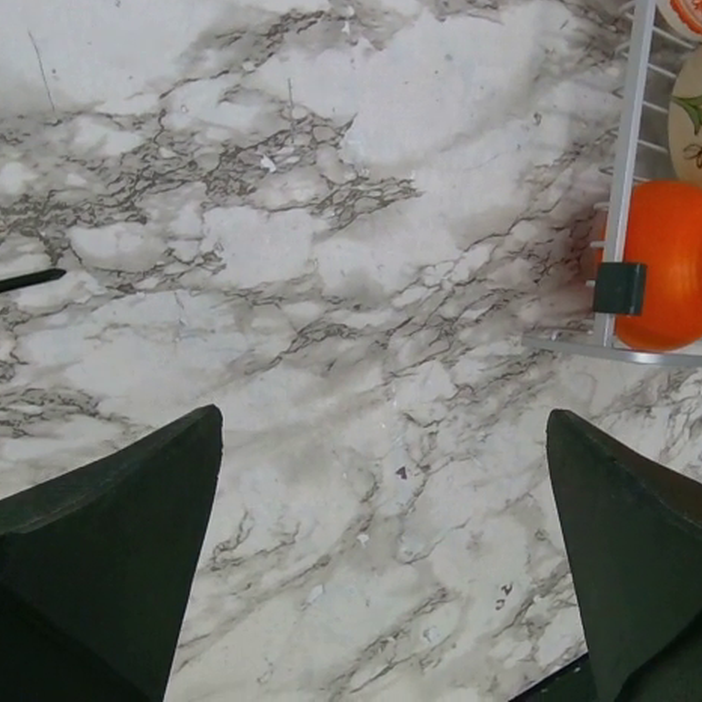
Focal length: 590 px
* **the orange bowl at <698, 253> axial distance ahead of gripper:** 6.9 inches.
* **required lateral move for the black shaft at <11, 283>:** Left.
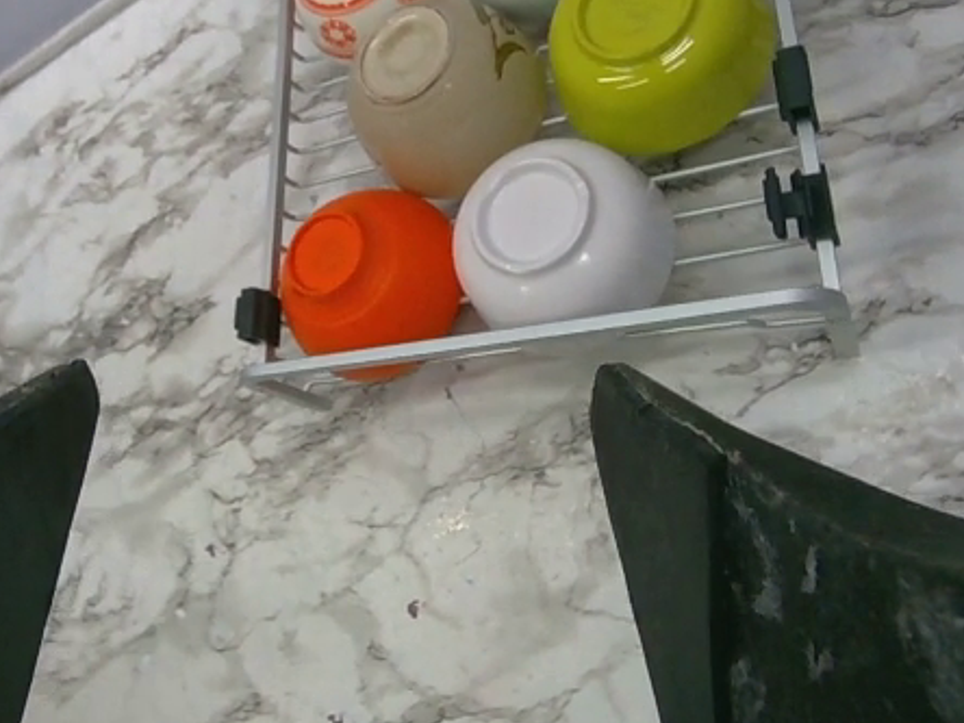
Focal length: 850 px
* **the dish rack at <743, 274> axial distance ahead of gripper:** 7.9 inches.
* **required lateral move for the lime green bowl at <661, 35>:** Right.
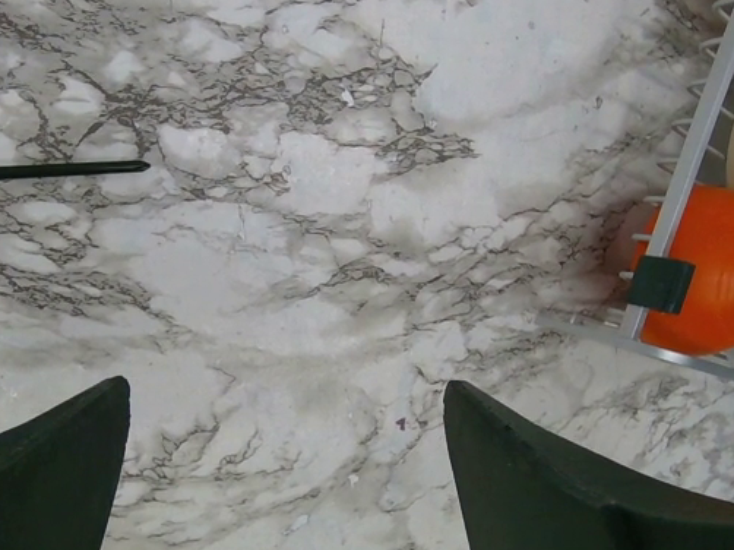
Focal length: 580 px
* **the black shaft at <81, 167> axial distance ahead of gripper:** 5.1 inches.
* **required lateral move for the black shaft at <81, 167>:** Left.
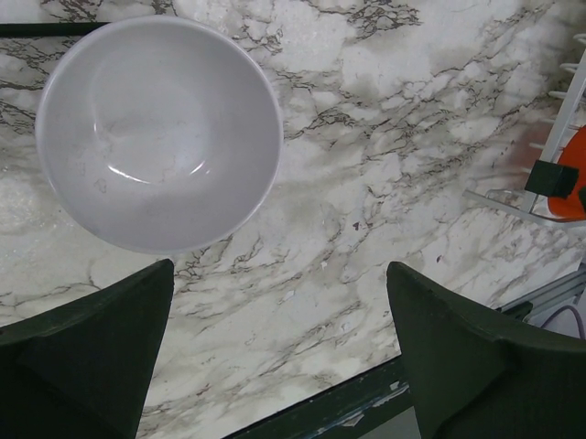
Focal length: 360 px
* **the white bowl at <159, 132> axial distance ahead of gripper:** 3.6 inches.
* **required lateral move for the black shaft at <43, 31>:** Left.
